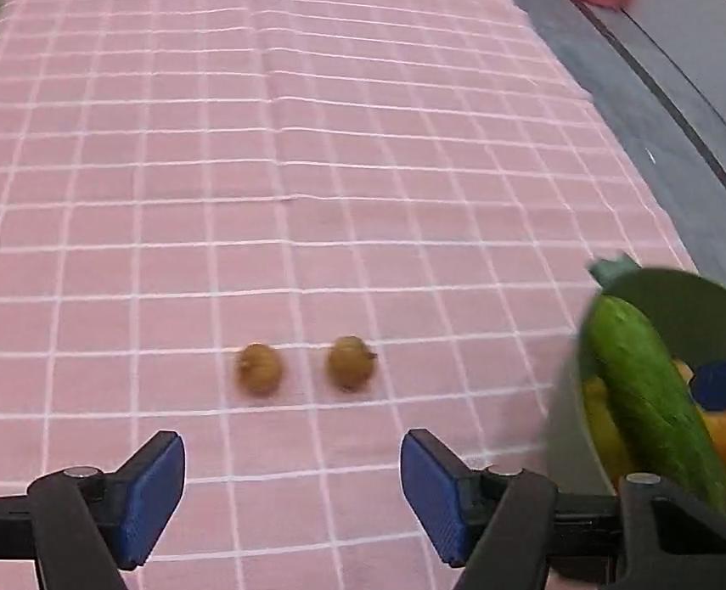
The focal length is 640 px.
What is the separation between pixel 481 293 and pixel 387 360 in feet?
0.286

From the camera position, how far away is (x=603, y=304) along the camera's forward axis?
297 mm

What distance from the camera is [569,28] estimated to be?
1.701 m

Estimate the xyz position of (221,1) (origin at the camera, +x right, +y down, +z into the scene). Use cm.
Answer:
(-13.6, -29.4, 57.7)

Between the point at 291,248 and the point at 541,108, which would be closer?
the point at 291,248

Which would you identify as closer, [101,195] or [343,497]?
[343,497]

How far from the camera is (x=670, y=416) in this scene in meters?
0.261

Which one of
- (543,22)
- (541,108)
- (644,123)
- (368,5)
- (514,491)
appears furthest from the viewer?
(543,22)

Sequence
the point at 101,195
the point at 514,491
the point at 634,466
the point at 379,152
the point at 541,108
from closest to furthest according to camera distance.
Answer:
the point at 514,491
the point at 634,466
the point at 101,195
the point at 379,152
the point at 541,108

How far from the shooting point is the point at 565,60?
1.556 metres

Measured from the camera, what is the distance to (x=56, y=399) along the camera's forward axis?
11.80 inches

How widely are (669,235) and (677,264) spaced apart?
33 millimetres

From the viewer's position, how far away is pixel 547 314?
0.411 metres

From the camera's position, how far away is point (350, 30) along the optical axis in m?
0.587

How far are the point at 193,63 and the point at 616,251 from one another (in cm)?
37.8

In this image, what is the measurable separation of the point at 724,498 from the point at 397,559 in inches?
6.33

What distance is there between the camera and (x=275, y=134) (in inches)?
18.18

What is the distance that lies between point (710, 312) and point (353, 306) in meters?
0.226

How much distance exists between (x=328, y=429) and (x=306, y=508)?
4.6 cm

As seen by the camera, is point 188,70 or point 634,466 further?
point 188,70

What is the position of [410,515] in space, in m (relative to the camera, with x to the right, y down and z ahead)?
(0.025, 0.110, 0.307)

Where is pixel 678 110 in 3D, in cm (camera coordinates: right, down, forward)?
(87.3, -49.5, 154.3)

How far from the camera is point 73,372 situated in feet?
1.021
